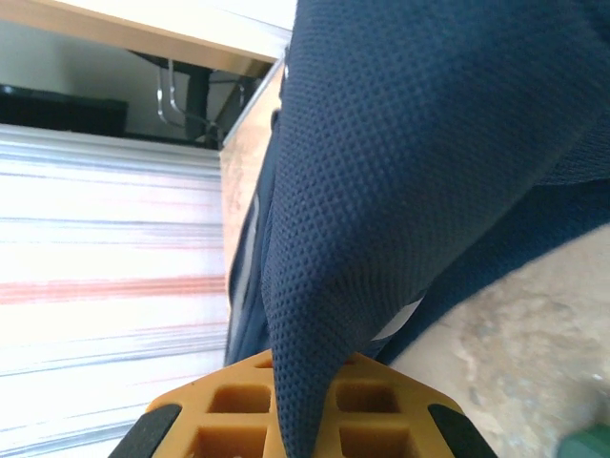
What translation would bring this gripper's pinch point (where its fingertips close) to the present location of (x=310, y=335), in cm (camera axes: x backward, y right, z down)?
(3.5, 0.0, -1.7)

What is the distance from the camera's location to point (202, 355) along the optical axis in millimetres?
668

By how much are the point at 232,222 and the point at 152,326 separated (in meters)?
0.226

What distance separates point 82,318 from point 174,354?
0.160 m

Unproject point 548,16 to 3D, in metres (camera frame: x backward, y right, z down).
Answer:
(-0.049, 0.033, -0.028)

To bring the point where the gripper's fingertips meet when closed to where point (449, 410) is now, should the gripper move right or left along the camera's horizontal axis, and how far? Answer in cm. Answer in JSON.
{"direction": "right", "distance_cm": 2.4}

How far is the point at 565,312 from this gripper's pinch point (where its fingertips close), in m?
0.154

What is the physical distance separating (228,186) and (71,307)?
1.049ft

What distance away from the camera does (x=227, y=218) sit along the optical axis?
0.672 m

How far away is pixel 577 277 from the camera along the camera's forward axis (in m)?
0.177

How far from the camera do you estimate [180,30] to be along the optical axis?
0.515 meters

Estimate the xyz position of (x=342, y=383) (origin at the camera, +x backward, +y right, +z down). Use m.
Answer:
(-0.072, 0.008, 0.030)

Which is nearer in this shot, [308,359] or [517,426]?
[308,359]

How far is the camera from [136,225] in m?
0.669

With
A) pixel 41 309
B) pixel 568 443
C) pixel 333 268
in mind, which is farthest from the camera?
pixel 41 309

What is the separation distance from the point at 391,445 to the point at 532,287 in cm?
17.2

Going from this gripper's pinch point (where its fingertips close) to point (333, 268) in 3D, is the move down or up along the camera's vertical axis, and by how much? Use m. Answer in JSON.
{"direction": "up", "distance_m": 0.028}

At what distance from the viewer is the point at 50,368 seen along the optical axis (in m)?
0.563

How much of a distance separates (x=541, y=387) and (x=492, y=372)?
28mm

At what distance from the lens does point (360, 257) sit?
57mm

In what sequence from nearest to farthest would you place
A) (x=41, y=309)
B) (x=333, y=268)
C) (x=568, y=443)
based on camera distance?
1. (x=333, y=268)
2. (x=568, y=443)
3. (x=41, y=309)

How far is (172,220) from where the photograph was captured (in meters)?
0.701

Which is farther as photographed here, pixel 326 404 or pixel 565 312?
pixel 565 312

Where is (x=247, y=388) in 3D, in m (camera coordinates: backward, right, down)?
(-0.072, -0.011, 0.031)

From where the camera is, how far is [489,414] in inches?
8.44

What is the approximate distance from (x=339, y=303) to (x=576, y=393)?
18.2cm

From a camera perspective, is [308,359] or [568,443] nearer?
[308,359]
